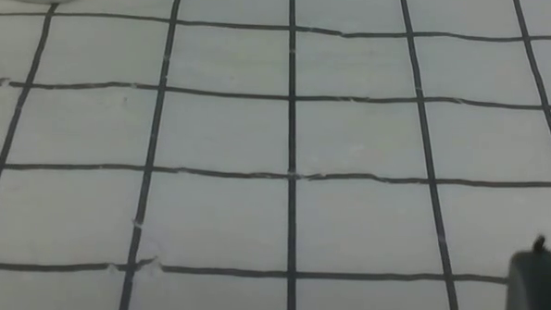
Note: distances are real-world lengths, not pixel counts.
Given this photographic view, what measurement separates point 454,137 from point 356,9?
9.6cm

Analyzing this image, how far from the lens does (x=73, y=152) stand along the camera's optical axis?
335 millimetres

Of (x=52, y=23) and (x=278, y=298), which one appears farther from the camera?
(x=52, y=23)

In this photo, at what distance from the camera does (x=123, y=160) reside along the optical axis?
332mm

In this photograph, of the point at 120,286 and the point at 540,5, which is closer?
the point at 120,286

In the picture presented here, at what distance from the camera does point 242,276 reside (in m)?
0.293

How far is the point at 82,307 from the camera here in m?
0.285

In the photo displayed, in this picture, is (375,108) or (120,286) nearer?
(120,286)

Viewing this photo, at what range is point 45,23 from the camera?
0.394 m

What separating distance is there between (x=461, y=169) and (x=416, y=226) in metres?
0.037

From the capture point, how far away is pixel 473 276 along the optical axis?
0.972 feet

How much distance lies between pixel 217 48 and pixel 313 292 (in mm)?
140

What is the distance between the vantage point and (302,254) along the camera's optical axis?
0.302 metres

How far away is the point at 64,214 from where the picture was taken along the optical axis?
313 mm

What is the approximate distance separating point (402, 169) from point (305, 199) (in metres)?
0.042

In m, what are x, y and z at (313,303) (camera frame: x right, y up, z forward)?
(0.013, -0.050, 0.287)

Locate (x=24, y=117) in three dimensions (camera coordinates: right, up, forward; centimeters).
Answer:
(-10.3, 1.6, 35.0)

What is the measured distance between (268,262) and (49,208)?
84 mm

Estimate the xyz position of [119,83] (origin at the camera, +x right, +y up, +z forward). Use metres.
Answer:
(-0.067, 0.031, 0.365)

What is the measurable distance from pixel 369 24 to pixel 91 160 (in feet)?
0.494

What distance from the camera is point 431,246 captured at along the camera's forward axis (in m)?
0.305
